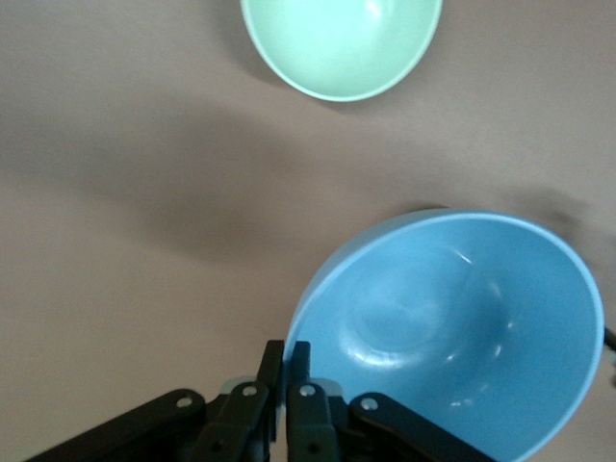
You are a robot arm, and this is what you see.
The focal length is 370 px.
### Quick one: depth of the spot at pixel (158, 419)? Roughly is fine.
roughly 4in

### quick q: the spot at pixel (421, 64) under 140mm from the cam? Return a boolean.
false

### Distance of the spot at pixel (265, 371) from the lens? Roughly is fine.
roughly 5in

